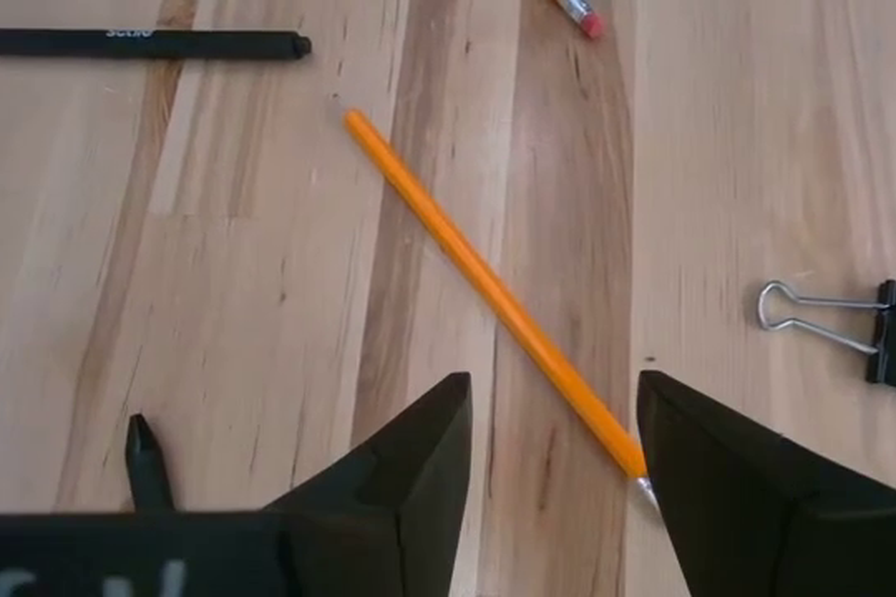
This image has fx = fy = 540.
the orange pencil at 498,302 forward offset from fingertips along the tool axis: 6.6 centimetres
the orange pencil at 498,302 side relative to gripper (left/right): left
